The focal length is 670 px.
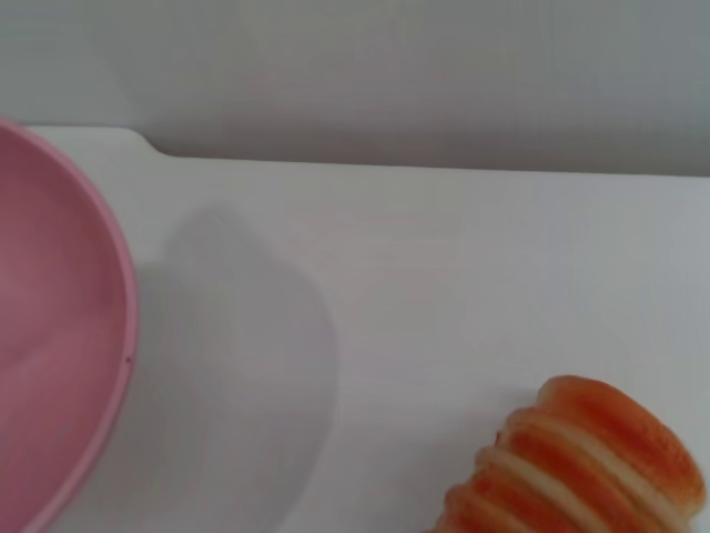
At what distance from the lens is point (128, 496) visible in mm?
274

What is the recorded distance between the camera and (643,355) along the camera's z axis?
261mm

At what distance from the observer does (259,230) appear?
1.159 feet

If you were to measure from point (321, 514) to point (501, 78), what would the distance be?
21.0cm

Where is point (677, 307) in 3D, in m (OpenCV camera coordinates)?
(0.125, 0.016, 0.270)

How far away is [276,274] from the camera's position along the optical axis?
33.1 cm

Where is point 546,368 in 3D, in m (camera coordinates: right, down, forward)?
(0.073, 0.040, 0.268)

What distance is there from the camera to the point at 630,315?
0.27m

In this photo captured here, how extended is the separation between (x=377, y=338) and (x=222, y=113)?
18.5 centimetres

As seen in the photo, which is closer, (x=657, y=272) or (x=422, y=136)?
(x=657, y=272)

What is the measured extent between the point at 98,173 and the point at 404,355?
0.24 meters

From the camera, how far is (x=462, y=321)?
290 mm

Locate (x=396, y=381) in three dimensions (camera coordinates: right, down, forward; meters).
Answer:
(0.014, 0.047, 0.279)

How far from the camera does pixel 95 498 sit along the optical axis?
0.911 ft

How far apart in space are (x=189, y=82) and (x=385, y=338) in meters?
0.20

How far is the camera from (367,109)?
361 millimetres

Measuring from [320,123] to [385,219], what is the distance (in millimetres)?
81

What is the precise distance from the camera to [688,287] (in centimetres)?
27.5

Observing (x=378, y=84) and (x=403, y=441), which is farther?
(x=378, y=84)

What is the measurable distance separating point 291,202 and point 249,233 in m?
0.03
